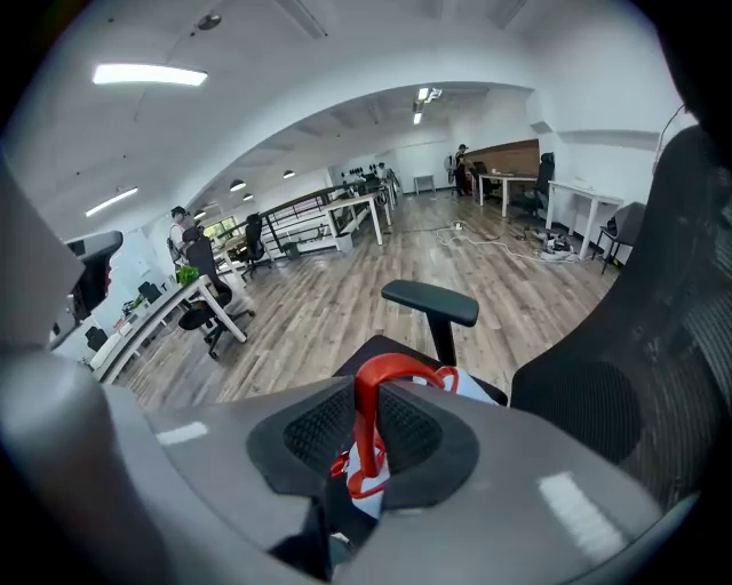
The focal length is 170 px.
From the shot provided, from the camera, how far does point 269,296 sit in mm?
2135

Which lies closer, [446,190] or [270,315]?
[270,315]

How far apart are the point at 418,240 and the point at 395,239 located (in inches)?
15.85

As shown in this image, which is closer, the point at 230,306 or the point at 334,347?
the point at 334,347

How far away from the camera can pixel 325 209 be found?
2426 millimetres

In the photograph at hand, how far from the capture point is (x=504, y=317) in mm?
1017

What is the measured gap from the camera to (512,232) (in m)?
2.003

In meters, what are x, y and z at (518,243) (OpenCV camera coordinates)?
(1.928, -0.613, 1.725)

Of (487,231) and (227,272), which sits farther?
(227,272)

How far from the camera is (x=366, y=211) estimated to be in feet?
16.160

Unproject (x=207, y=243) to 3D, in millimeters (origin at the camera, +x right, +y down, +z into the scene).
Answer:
(-1508, -462, 1273)

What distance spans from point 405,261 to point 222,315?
2.019 m

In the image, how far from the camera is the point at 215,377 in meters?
1.162

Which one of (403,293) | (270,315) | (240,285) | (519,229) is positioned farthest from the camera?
(240,285)

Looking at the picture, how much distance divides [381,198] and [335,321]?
210.6cm

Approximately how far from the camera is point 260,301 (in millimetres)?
2100

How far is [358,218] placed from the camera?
163.85 inches

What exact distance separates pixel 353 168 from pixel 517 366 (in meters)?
6.824

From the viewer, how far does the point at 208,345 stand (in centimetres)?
149.1

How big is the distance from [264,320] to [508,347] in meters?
2.126

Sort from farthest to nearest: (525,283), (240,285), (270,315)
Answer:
(240,285), (270,315), (525,283)

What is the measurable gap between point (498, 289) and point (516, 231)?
164.1cm

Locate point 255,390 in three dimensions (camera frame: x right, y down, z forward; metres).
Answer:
(-0.787, 0.699, 1.014)
